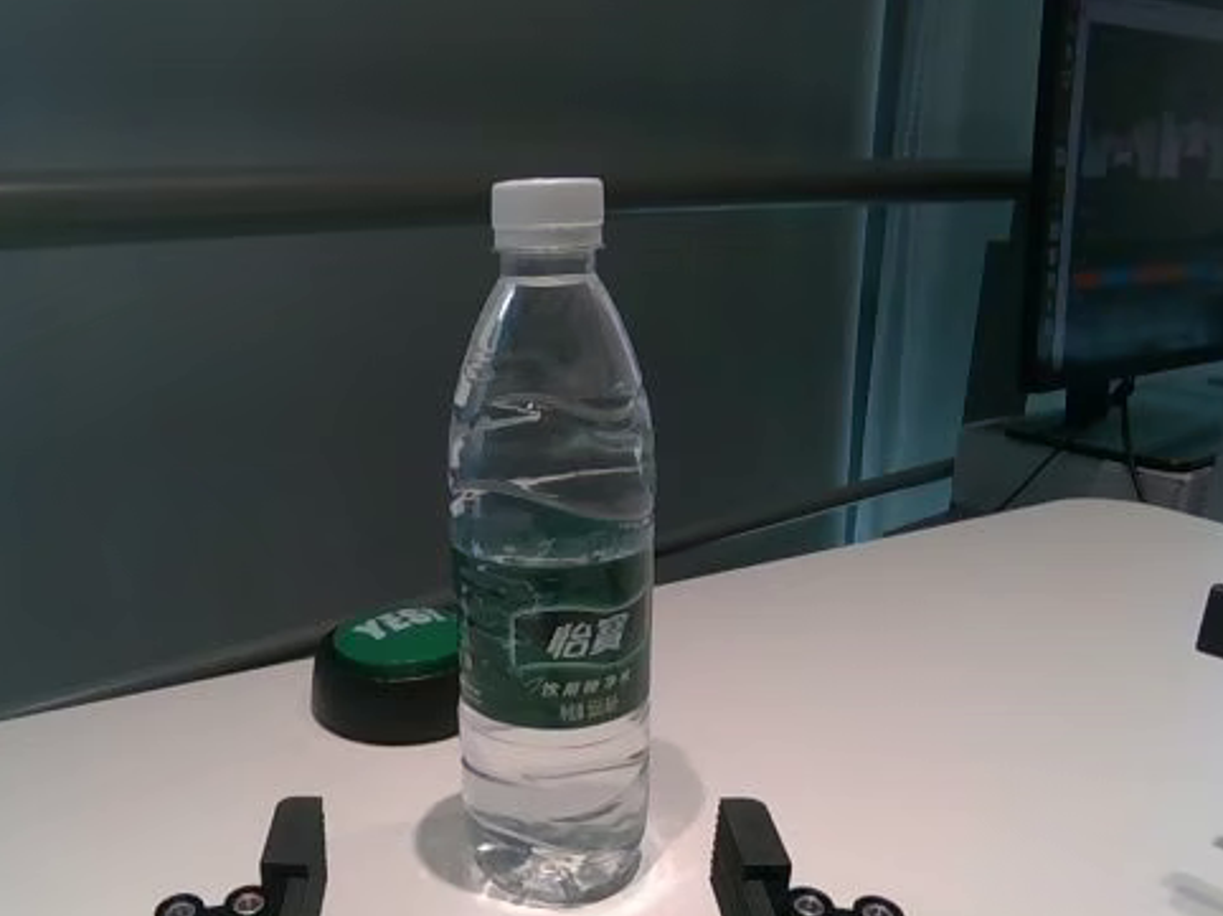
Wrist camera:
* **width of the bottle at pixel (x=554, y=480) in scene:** 2.3 inches
